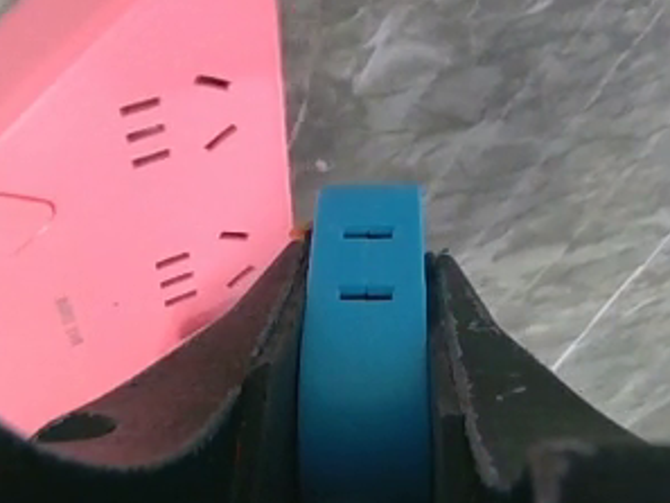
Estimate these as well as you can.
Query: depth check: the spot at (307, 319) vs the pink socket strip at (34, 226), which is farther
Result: The pink socket strip at (34, 226).
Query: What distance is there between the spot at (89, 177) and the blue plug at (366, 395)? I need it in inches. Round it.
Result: 4 in.
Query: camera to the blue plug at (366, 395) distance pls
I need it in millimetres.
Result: 88 mm.
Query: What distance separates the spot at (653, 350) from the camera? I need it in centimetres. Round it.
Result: 36 cm.
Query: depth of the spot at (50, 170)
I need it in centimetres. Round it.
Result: 16 cm.
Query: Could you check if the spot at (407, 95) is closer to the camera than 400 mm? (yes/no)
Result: Yes.
